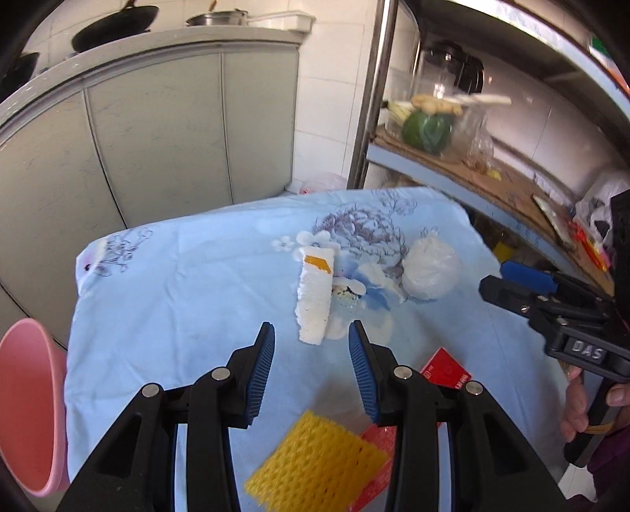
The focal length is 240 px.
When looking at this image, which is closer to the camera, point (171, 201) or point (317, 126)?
point (171, 201)

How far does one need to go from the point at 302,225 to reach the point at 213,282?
0.116 m

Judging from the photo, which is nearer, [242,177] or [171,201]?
[171,201]

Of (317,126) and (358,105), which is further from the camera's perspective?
(317,126)

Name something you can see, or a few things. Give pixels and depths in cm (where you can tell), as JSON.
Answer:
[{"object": "light blue flowered cloth", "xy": [177, 284], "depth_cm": 20.6}, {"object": "red box", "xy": [447, 370], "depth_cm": 15.3}, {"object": "crumpled white plastic wad", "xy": [431, 272], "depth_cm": 20.0}, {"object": "pink basin", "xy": [28, 402]}, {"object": "yellow foam net", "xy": [315, 473]}]

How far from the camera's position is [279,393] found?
15.8 cm

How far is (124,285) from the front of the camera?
19.5 centimetres

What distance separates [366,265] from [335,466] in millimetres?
190

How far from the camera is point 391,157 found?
1.385 ft

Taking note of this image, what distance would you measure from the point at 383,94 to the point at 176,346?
0.541 meters

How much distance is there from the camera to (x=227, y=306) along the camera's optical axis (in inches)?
7.85

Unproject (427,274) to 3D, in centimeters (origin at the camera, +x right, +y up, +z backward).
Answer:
(10.3, -0.5, -20.1)

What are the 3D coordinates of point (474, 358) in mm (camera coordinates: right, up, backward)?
(153, -85, -182)

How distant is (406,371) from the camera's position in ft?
0.252

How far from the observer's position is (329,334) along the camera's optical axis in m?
0.193

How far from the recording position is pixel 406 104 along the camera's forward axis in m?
0.374

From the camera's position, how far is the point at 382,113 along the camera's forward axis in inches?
17.89

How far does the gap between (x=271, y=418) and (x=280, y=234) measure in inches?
7.19
